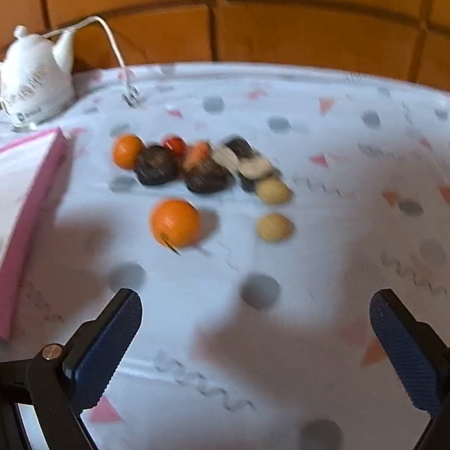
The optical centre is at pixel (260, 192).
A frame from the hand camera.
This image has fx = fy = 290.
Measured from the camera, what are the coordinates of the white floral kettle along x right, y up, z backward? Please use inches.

(-14.8, 7.9, -14.5)

